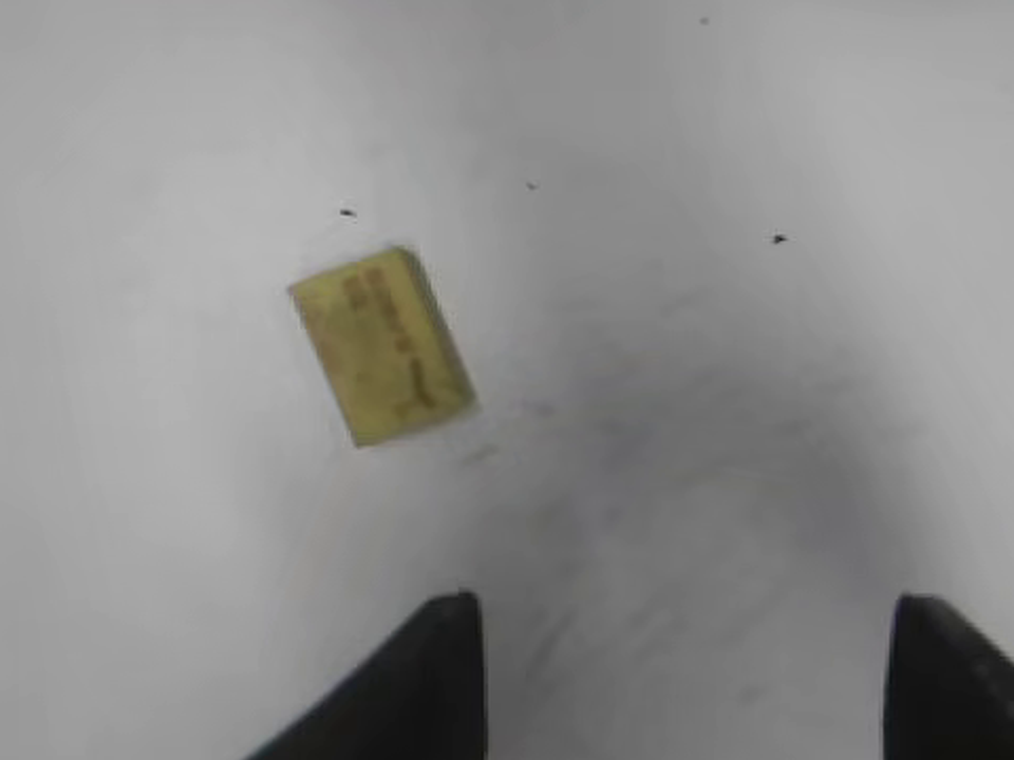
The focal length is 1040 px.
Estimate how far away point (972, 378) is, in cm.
21.9
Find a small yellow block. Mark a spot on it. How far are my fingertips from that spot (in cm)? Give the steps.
Where the fingertips would meet: pixel (685, 698), depth ≈ 12.0 cm
Small yellow block: pixel (377, 330), depth ≈ 18.4 cm
Ahead = object depth - fingertip depth = 18.4 - 12.0 = 6.4 cm
Right of the fingertips ≈ -5.3 cm
Down from the fingertips ≈ -4.6 cm
Total distance = sqrt(ahead^2 + right^2 + down^2) = sqrt(6.4^2 + (-5.3)^2 + (-4.6)^2) = 9.5 cm
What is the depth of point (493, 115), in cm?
19.7
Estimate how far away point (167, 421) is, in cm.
18.9
